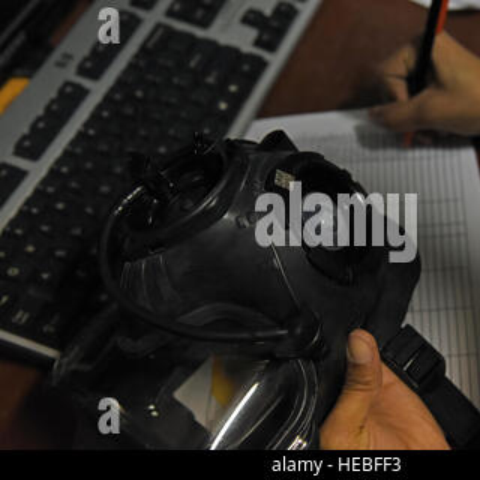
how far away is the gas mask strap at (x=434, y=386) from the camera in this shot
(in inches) 25.3 in
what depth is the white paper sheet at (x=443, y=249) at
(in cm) 70.1 cm
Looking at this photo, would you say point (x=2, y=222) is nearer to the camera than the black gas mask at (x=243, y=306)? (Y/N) N
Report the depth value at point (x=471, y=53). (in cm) 78.3 cm
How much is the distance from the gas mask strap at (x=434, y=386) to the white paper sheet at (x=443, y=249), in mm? 106 mm
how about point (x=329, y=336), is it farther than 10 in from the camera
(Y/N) Y
